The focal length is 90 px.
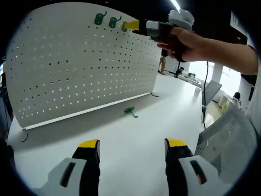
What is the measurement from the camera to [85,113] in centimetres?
27.4

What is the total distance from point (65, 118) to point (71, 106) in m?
0.053

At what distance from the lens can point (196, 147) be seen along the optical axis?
188mm

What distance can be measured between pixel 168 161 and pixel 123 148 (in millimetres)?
140

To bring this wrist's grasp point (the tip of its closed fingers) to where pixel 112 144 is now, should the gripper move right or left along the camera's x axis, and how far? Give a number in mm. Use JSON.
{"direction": "left", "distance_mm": 44}

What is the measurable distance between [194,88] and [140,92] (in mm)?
1171

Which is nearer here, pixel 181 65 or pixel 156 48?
pixel 156 48

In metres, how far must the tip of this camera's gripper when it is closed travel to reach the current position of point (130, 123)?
0.154

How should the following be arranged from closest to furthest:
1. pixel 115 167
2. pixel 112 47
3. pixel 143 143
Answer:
pixel 115 167 → pixel 143 143 → pixel 112 47

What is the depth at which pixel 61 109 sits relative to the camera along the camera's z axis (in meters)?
0.205

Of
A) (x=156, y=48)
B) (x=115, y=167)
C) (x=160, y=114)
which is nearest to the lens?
(x=115, y=167)

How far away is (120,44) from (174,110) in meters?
0.377

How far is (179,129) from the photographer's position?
27.0 centimetres

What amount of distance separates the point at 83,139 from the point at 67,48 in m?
0.244

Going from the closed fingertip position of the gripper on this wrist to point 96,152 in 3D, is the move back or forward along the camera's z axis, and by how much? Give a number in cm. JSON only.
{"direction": "back", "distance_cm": 5.0}

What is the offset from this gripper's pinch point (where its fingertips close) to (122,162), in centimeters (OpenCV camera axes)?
(-1.8, 8.5, 2.7)

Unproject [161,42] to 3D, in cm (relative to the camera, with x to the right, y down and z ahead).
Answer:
(8.5, -16.4, 19.7)

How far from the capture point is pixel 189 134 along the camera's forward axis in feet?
0.804

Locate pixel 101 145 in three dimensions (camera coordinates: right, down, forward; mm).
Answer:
(-73, 111, 182)

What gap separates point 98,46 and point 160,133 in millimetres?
329

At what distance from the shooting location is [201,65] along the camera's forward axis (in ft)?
11.828

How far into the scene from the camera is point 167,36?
0.169 m

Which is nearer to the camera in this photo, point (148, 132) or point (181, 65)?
point (148, 132)

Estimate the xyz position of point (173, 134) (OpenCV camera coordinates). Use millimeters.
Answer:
(142, 115, 247)

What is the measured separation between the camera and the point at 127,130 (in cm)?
24.6

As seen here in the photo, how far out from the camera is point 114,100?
35.6 cm

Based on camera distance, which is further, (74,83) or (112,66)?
(112,66)
